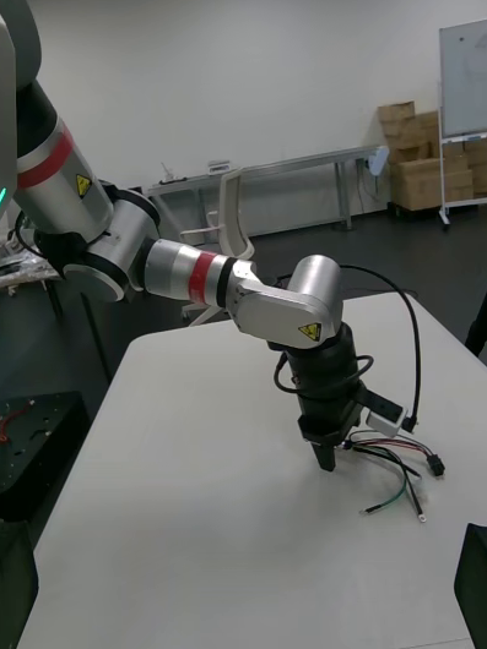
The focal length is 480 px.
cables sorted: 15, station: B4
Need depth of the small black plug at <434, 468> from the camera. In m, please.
0.63 meters
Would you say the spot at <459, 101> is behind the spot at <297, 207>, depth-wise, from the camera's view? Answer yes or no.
no
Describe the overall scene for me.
A silver and black robot arm with red bands reaches over a white table, its end down by a bundle of loose wires. Behind it are an office chair, a long bench against the wall, stacked cardboard boxes and a whiteboard on a stand. The floor is dark and the walls are pale.
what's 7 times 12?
84
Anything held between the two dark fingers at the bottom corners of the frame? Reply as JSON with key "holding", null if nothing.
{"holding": null}
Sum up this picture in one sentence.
A jointed robot arm reaches down to a small bundle of wires on a white table in a workroom.
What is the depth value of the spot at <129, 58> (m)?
4.55 meters
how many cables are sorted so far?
15 cables
